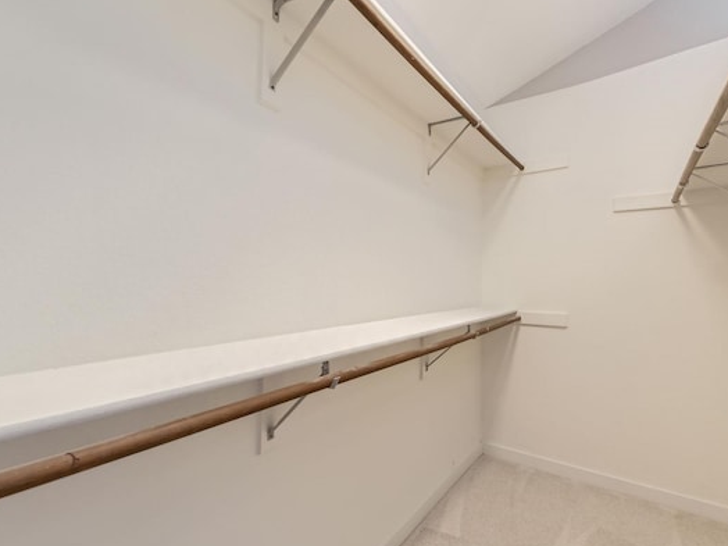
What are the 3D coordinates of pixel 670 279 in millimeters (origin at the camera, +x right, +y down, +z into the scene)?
(1786, 41, 1982)

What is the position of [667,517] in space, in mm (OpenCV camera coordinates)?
(1664, 1337, 1852)

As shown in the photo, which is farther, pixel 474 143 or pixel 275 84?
pixel 474 143

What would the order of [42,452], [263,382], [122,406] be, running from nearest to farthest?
[122,406]
[42,452]
[263,382]

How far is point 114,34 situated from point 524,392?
269 cm

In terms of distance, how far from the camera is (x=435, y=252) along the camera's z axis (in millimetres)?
2100

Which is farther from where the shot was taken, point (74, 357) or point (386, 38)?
point (386, 38)

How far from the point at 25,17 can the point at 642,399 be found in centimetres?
293

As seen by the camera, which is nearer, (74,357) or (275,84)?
(74,357)

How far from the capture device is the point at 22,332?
75 cm

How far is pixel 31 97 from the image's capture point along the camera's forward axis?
762 millimetres

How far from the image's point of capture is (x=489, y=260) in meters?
2.64

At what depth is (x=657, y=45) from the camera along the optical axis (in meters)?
2.08

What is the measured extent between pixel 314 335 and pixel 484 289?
1793 millimetres

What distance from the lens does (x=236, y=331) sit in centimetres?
109

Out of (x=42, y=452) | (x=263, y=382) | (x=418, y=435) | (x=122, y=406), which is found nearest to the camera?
(x=122, y=406)

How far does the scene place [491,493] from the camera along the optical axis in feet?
6.88

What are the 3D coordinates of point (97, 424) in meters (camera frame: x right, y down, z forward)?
(-0.54, 0.31, 0.80)

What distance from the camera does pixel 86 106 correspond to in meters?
0.83

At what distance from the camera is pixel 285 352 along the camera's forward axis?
951 mm

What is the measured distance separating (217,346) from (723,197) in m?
2.58

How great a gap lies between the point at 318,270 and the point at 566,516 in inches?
74.6

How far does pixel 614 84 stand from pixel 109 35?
260cm
